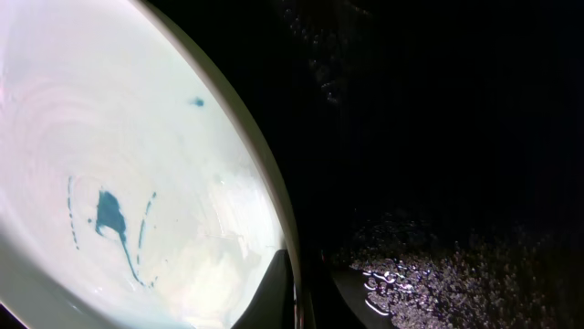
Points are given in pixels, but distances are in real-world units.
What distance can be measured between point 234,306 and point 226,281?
12 mm

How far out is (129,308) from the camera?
146 mm

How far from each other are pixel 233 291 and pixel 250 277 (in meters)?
0.013

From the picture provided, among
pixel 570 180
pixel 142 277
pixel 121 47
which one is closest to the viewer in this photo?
pixel 570 180

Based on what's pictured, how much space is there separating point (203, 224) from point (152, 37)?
0.204 ft

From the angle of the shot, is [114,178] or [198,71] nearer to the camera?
[198,71]

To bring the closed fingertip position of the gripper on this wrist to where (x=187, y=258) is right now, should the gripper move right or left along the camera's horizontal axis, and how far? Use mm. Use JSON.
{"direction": "left", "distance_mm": 40}

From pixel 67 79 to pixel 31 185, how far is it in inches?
2.46

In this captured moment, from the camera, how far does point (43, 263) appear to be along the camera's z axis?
0.496ft

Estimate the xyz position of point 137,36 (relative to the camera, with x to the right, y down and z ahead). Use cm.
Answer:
(-4.5, -3.7, 8.6)

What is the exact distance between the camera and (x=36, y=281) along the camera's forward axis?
152 millimetres

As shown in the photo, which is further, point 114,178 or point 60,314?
point 60,314

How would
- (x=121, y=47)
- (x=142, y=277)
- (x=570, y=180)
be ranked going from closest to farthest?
1. (x=570, y=180)
2. (x=121, y=47)
3. (x=142, y=277)

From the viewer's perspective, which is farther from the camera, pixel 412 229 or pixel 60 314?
pixel 60 314

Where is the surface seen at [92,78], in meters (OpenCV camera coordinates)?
(-0.066, -0.029, 0.098)

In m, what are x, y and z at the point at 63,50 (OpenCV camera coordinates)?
(-0.076, -0.038, 0.099)

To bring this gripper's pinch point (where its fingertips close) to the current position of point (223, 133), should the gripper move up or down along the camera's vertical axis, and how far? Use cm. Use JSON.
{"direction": "up", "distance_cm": 4.4}

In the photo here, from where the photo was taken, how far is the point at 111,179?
0.372 feet

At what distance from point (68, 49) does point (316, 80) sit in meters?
0.084

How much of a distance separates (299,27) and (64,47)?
8.2 cm

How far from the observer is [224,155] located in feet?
0.298

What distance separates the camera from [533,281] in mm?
77

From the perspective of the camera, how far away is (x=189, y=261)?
116mm

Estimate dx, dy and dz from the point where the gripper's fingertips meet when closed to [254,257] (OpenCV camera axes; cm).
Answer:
(-1.2, -0.2, 0.9)

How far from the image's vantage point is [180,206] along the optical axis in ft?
0.347

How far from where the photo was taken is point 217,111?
0.280ft

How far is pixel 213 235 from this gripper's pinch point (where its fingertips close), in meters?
0.031
